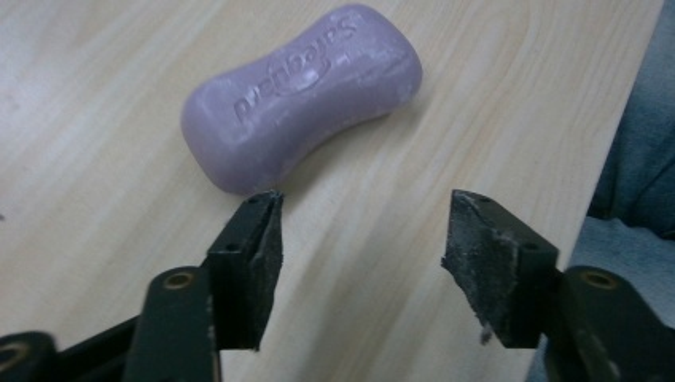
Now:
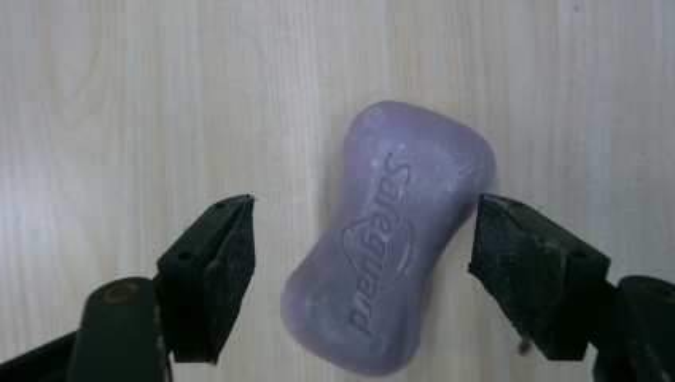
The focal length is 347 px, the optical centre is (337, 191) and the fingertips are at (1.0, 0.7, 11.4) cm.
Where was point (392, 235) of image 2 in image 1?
[311, 65]
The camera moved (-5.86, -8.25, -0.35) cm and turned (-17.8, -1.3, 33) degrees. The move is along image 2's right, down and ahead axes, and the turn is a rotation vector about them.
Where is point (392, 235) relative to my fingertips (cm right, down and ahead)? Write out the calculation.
Same point in image 1: (311, 65)
Lens distortion: small
Without the rotation = (311, 65) rotated by (17.8, 1.3, -33) degrees = (206, -29)
Shift in y = -29 - 235 = -264 px
Pixels from centre = -29 - 191 = -220 px
Depth = (focal length * move down - pixels from centre * move ahead) / shift = (347 * (-8.25) - (-220) * (-0.35)) / (-264) = (-2862.75 - 77) / (-264) = -2939.75 / (-264) = 11.1 cm
Right of the camera = (x - centre x) * depth / focal length = (392 - 337) * 11.1 / 347 = 1.8 cm
Down from the camera = (y - centre y) * depth / focal length = (235 - 191) * 11.1 / 347 = 1.4 cm
Offset = (right, down, depth) - fingertips = (1.8, 1.4, 11.1) - (1.0, 0.7, 11.4) = (0.8, 0.7, -0.3) cm
If I closed now, would that point be between the fingertips? yes
